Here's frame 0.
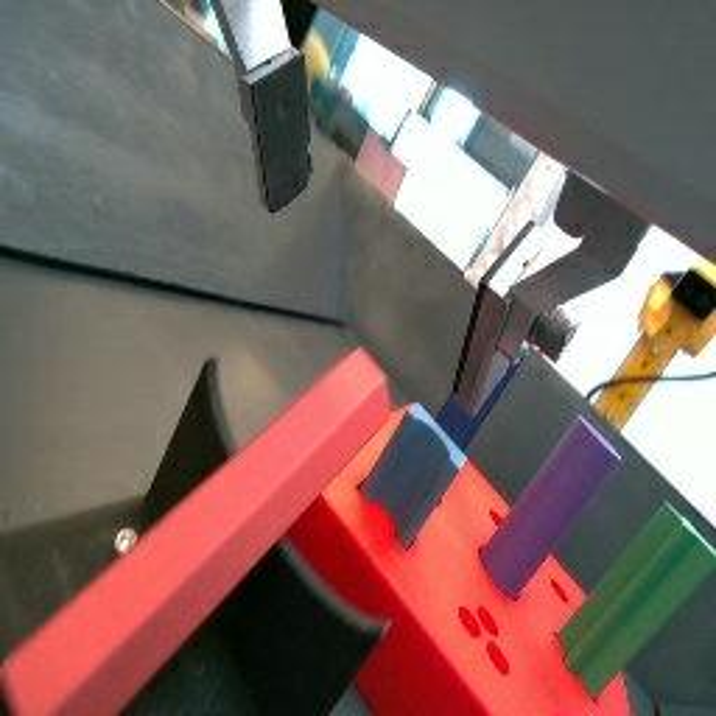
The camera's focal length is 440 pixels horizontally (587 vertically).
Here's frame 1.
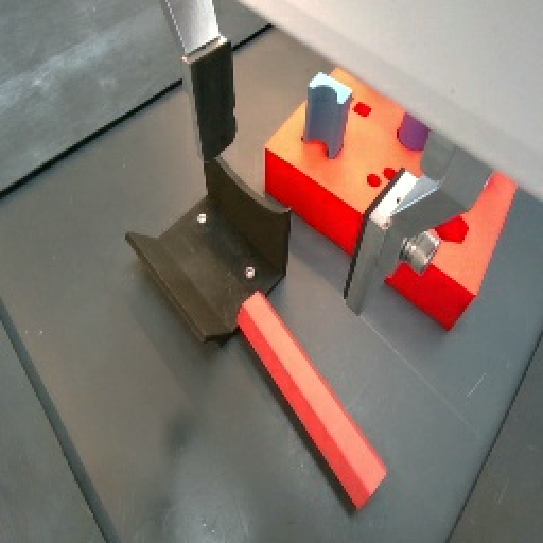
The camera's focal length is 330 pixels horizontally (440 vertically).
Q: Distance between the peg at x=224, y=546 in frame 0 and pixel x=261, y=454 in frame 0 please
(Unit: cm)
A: It's about 2.9 centimetres.
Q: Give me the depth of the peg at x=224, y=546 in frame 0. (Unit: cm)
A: The camera is 15.0 centimetres from the peg at x=224, y=546 in frame 0.
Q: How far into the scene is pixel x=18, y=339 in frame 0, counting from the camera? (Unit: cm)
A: The depth is 24.5 centimetres.
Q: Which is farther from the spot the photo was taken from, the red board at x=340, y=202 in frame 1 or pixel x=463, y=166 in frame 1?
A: I'd go with the red board at x=340, y=202 in frame 1.
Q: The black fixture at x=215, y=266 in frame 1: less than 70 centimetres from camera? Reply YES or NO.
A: YES
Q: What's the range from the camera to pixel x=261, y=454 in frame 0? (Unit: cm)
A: Depth: 16.8 centimetres.
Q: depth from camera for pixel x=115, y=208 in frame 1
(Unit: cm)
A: Depth: 38.0 centimetres.
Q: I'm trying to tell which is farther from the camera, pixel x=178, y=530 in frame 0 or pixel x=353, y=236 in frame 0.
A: It's pixel x=353, y=236 in frame 0.
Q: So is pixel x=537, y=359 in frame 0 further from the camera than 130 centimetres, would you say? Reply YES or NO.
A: NO
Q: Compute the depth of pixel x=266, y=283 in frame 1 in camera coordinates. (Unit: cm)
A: It's about 33.1 centimetres away.
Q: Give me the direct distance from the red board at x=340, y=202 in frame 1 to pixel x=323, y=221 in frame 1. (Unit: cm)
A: ~3.4 centimetres
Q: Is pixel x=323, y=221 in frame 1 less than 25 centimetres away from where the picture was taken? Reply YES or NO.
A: NO
